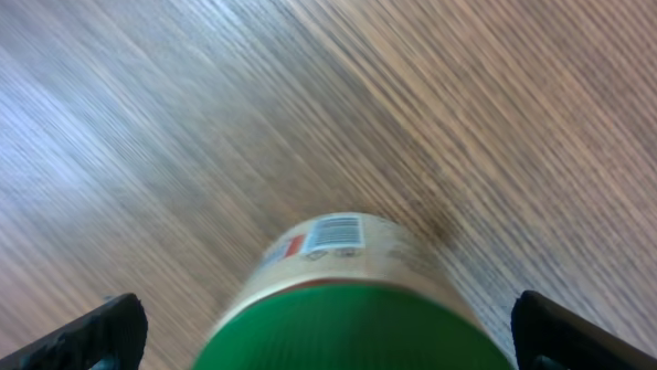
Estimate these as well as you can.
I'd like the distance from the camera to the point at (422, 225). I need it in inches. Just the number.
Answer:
4.8
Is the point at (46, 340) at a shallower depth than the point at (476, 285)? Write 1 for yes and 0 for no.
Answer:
1
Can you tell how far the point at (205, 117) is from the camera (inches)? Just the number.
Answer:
4.7
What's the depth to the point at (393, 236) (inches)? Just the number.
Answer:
4.1
